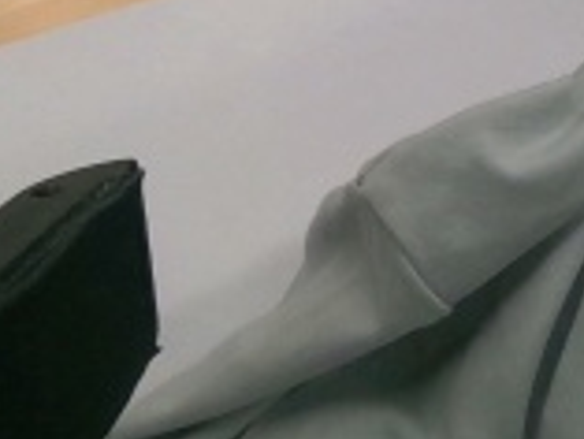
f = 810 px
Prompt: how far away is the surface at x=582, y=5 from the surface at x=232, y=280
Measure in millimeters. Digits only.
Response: 321

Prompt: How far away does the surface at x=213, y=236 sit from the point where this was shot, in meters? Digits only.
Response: 0.356

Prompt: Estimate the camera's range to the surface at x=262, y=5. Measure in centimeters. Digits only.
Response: 49.9

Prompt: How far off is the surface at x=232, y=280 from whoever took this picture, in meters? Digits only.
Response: 0.338

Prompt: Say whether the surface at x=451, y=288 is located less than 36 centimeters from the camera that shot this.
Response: Yes.

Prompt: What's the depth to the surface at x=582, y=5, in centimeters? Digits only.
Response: 50.8

